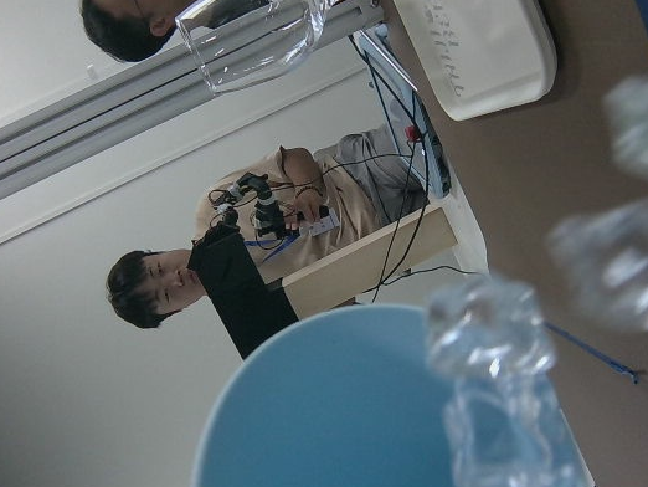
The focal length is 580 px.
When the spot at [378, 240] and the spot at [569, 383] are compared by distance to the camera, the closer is the spot at [569, 383].
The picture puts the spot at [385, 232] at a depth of 1.28 m.
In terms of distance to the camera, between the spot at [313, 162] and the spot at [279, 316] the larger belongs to the spot at [313, 162].
